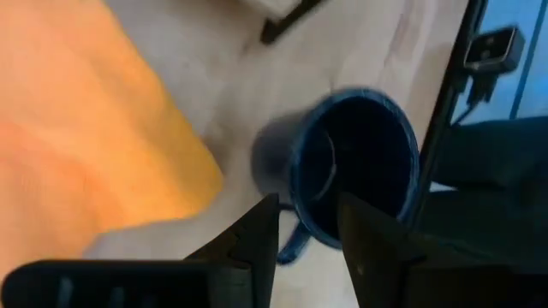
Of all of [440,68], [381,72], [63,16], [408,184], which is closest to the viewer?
[63,16]

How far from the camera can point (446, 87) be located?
0.342 m

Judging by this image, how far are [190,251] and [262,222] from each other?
164mm

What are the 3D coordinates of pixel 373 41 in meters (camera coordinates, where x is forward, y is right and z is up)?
(0.291, 0.103, 0.122)

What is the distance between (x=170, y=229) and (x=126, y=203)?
0.052 metres

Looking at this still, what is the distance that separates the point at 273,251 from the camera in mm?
86

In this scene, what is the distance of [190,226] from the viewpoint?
0.215 m

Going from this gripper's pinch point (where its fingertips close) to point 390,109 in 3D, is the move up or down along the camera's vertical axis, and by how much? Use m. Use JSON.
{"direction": "up", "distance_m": 0.050}

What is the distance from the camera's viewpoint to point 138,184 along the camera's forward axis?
6.38 inches

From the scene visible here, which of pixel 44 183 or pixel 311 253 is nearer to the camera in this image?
pixel 44 183

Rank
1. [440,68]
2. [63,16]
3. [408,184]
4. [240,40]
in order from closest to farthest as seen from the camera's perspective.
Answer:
[63,16] → [408,184] → [240,40] → [440,68]

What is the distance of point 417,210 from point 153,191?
11.61 inches

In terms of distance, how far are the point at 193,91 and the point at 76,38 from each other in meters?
0.086

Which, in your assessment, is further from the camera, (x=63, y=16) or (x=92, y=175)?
(x=92, y=175)

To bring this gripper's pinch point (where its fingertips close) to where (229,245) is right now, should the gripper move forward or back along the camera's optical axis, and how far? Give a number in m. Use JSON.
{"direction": "back", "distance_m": 0.047}

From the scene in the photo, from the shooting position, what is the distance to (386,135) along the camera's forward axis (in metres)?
0.200

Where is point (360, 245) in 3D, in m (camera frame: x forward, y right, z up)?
(0.069, 0.021, -0.022)

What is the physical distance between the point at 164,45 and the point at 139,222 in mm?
125

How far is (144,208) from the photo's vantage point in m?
0.170

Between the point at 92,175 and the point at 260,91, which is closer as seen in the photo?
the point at 92,175

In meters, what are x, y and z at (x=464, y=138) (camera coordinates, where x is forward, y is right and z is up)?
(0.351, 0.240, 0.024)

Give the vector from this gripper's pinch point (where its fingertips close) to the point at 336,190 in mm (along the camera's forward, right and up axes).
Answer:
(134, 43, -10)

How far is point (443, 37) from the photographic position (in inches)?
13.47

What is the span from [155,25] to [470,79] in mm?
356

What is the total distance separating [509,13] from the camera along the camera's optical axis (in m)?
0.385

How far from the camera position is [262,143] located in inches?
9.39

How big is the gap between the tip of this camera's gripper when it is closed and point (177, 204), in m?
0.099
